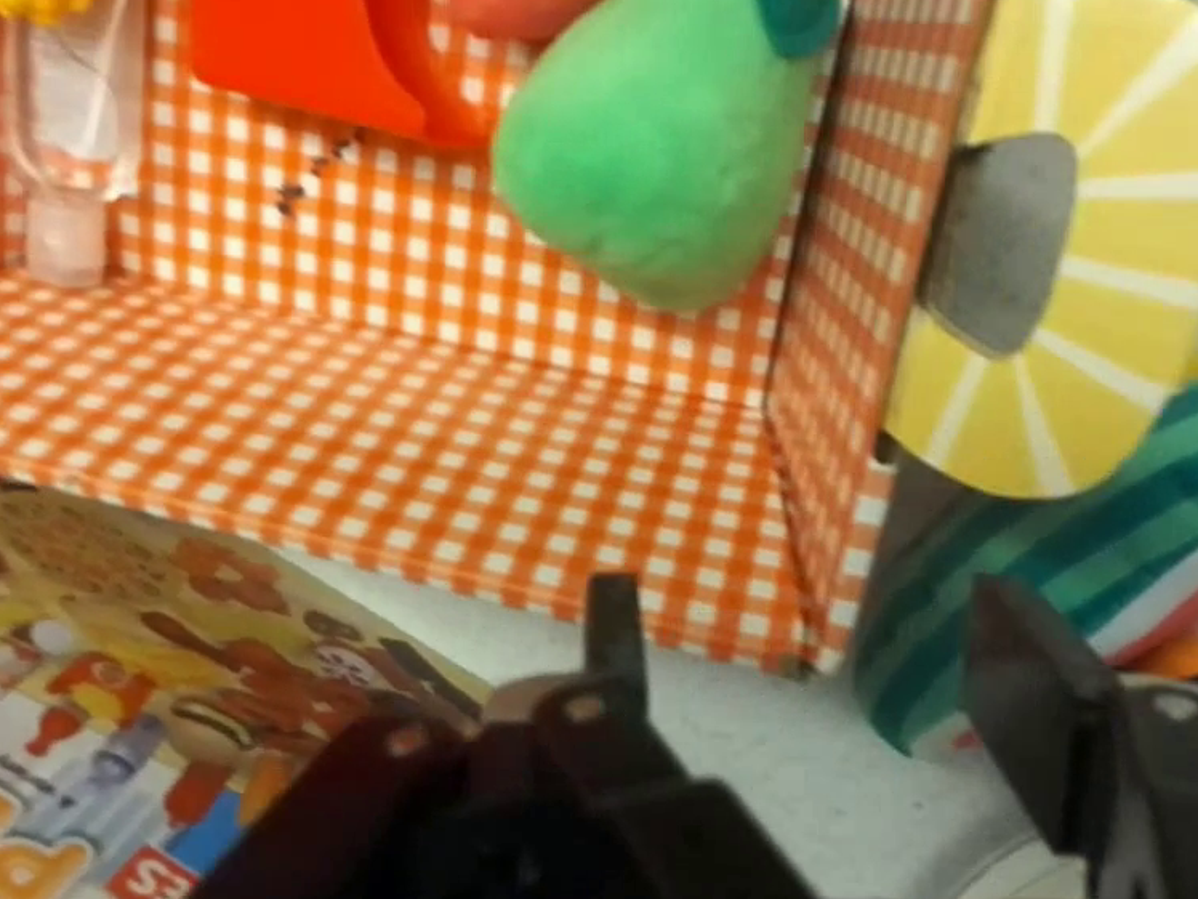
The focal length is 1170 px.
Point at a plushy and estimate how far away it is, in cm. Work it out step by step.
Position in the image: (662, 132)
Opposite edges: (571, 24), (801, 173)
Apparent span = sqrt((801 - 571)^2 + (173 - 24)^2) = 274 px
Real span: about 5.6 cm
Depth = focal length * real span / apparent span = 1170 * 5.6 / 274 = 23.9 cm
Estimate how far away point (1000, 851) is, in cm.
33.7
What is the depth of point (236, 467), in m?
0.26
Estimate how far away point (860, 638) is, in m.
0.31
